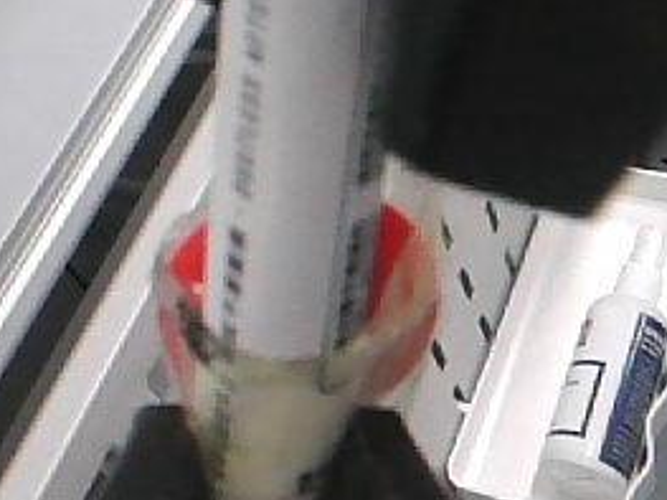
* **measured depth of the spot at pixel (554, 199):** 77 mm
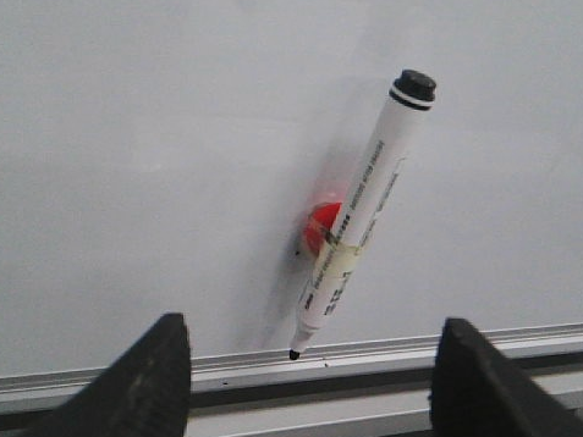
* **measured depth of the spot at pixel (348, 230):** 227 mm
